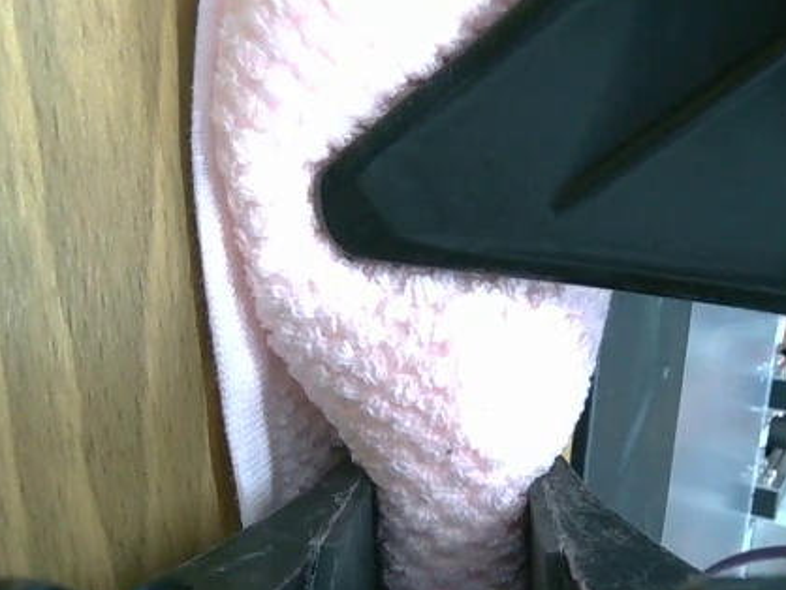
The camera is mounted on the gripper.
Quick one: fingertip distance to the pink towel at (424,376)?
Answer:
1.7 inches
